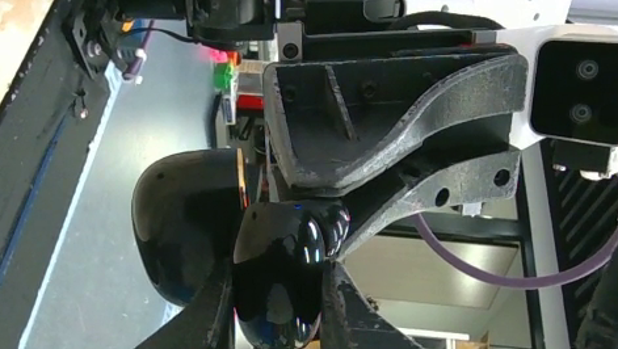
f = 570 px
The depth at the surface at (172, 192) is 13.8 cm.
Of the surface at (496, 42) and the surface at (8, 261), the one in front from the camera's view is the surface at (496, 42).
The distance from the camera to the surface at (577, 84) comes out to 24.2 cm.
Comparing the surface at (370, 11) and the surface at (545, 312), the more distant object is the surface at (545, 312).
